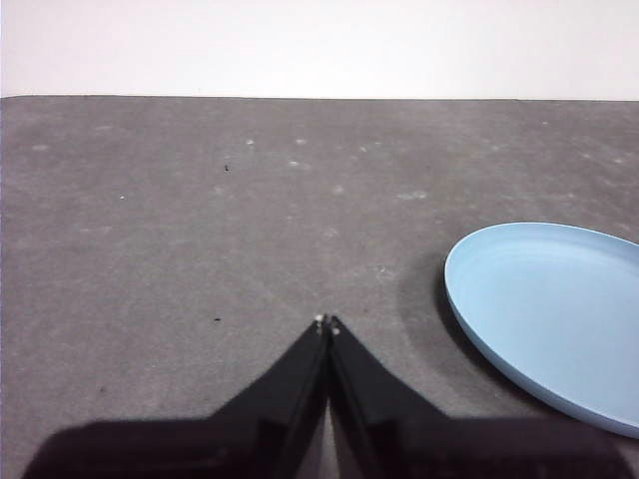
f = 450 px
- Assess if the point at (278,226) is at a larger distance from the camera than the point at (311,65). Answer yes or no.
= No
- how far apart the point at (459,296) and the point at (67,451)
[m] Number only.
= 0.287
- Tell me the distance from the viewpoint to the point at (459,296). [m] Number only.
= 0.313
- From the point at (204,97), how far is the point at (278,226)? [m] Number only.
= 0.410
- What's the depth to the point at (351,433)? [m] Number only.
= 0.087
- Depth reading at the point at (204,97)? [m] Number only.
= 0.718
